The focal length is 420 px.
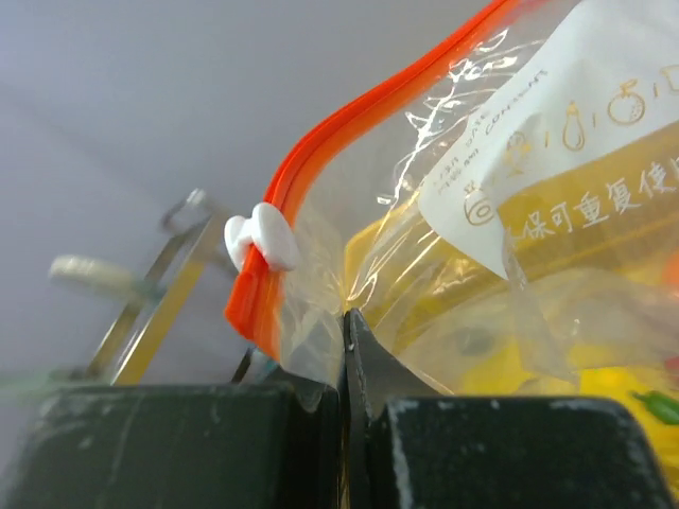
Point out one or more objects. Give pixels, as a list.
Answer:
- crinkly clear zip-top bag [510, 211]

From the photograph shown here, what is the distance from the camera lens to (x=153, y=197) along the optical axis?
86.3cm

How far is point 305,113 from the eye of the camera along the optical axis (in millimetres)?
802

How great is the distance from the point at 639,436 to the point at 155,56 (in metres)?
0.903

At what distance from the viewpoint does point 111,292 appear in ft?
2.054

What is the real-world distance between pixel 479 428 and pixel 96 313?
3.157 ft

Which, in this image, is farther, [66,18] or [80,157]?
[80,157]

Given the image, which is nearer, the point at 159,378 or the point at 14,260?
the point at 14,260

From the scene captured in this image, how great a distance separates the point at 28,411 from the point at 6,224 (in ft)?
1.127

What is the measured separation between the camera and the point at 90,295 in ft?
2.752

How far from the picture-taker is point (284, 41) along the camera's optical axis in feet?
2.427

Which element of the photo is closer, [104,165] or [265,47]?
[265,47]

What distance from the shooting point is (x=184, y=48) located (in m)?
0.749

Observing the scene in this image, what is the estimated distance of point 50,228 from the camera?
31.71 inches

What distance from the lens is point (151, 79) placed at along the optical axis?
2.535 feet

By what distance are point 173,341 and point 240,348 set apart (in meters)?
0.164

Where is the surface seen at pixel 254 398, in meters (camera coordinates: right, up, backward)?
(-0.008, -0.011, -0.033)

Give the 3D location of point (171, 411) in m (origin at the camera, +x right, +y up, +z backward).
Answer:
(-0.014, -0.012, -0.033)
